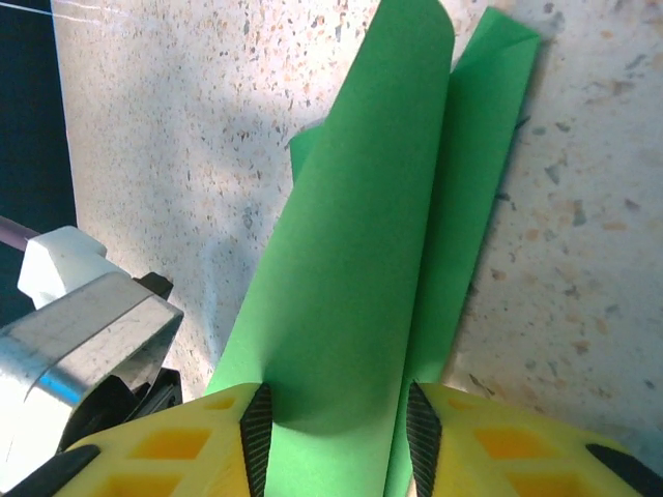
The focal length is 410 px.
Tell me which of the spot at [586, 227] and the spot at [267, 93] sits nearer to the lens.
The spot at [586, 227].
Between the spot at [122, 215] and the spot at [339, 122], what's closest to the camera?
The spot at [339, 122].
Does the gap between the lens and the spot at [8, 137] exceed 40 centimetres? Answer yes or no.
Yes.
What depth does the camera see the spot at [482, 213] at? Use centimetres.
8 centimetres.
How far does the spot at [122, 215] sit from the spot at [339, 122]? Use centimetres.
31 centimetres.
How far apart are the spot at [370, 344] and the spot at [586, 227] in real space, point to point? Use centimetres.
5 centimetres.
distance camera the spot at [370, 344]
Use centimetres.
9 centimetres.
